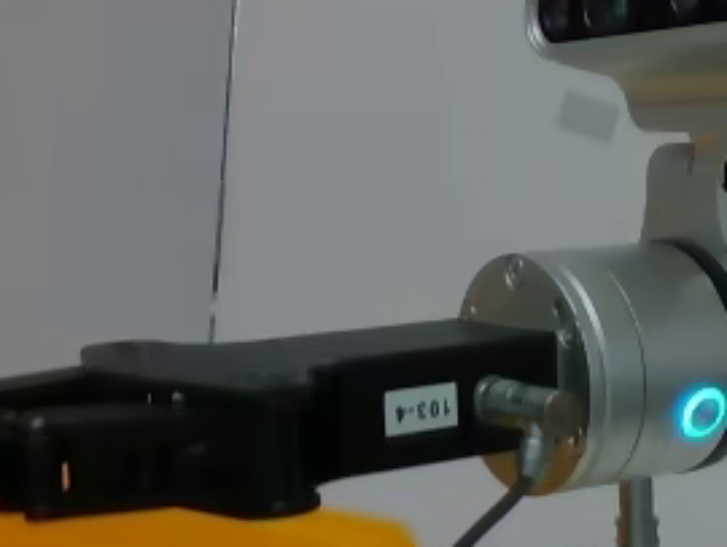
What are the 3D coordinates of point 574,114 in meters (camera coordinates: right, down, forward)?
(0.110, -0.083, 0.850)

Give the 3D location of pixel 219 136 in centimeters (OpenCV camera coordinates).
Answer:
(-7.8, -7.4, 90.5)

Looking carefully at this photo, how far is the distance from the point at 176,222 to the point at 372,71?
0.131 meters

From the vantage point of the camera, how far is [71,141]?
0.773m

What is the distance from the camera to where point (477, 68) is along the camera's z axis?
2.839 ft

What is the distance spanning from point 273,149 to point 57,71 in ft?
0.567

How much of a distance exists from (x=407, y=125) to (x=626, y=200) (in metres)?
0.124

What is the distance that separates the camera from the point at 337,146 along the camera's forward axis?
891 millimetres

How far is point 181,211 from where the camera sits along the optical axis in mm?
875

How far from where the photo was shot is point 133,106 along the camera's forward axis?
2.682 feet

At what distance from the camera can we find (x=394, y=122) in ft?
2.889

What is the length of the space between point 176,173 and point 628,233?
236 mm

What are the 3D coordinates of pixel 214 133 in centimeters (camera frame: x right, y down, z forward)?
(-8.0, -7.5, 89.9)

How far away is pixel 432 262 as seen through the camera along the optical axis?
87.7 cm

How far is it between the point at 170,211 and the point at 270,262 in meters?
0.070

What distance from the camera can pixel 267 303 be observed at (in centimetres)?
90.8

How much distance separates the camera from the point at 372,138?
2.904ft
